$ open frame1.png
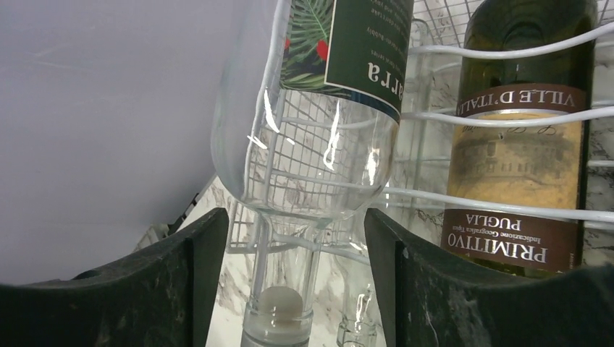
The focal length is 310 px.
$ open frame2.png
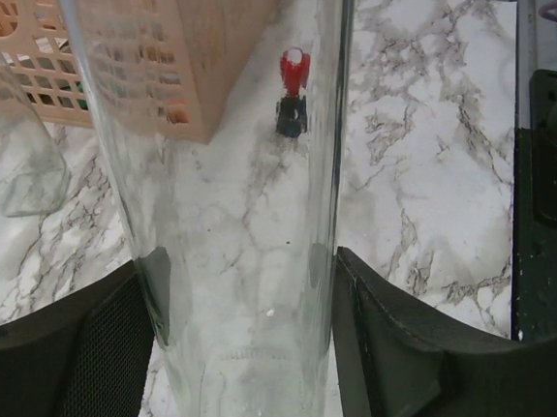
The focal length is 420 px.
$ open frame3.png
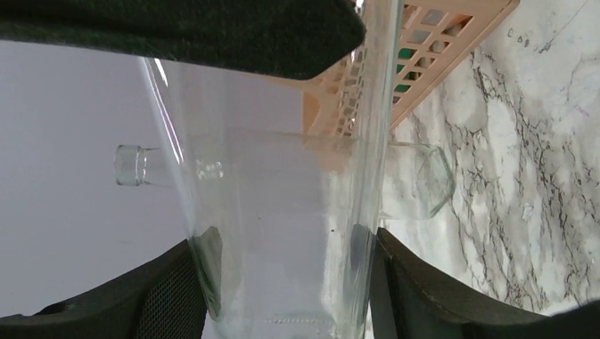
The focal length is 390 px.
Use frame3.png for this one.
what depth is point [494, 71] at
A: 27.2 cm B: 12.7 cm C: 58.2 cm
A
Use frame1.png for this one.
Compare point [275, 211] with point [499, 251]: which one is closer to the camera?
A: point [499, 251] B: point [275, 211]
B
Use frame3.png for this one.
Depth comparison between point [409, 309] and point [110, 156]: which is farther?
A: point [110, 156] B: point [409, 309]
A
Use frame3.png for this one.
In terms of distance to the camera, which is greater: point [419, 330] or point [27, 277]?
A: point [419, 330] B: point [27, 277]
B
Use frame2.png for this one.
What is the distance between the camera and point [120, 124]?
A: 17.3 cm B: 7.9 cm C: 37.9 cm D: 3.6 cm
B
